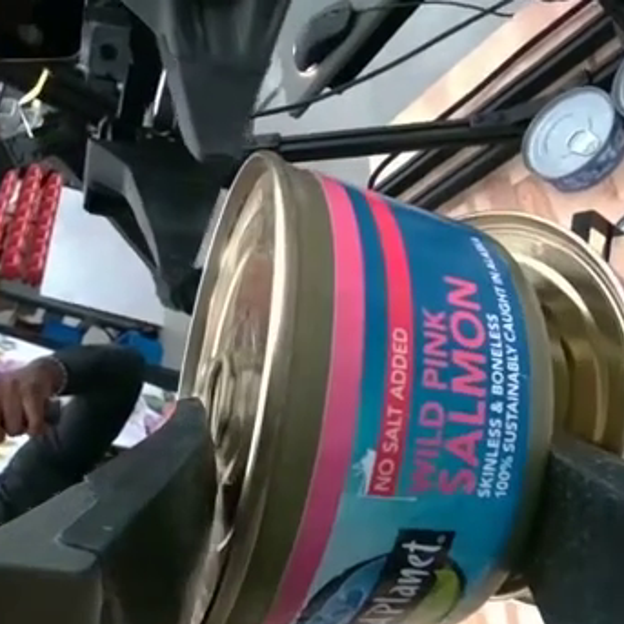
[request] What's the distance from the claw tips to the pink-banded salmon can at <368, 373>?
A. 0.05m
B. 0.03m
C. 0.02m
[reply] B.
